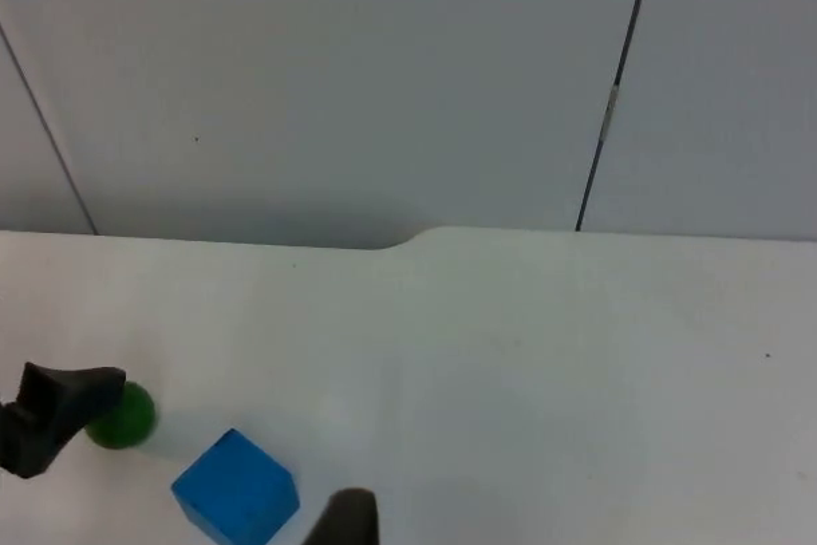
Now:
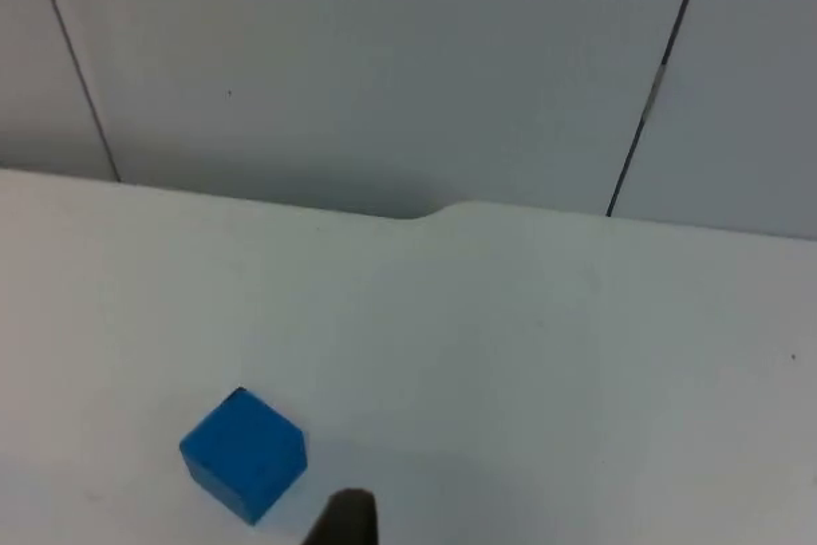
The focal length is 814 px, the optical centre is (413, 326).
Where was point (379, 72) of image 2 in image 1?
[342, 111]
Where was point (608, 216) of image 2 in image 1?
[577, 231]
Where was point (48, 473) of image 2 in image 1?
[43, 527]
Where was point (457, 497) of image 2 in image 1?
[447, 521]
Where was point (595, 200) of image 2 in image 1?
[562, 216]
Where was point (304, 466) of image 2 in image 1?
[296, 507]
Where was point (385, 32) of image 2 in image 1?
[344, 73]
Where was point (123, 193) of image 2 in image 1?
[101, 243]
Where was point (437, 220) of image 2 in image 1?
[411, 247]
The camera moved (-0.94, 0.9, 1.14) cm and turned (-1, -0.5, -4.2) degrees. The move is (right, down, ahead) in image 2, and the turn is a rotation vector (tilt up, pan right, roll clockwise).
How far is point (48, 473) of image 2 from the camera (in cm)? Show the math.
Same point in image 1: (43, 527)
Lens distortion: small
Corrected for the turn = (43, 527) rotated by (1, 0.5, 4.2) degrees = (40, 484)
Disparity in y = 484 - 473 = 11 px
Pixels from centre = 484 - 326 = 158 px
Depth = (focal length · move down - pixels from centre · move ahead) / disparity = (814 · 0.9 - 158 · 1.14) / 11 = (732.6 - 180.12) / 11 = 552.48 / 11 = 50.2 cm
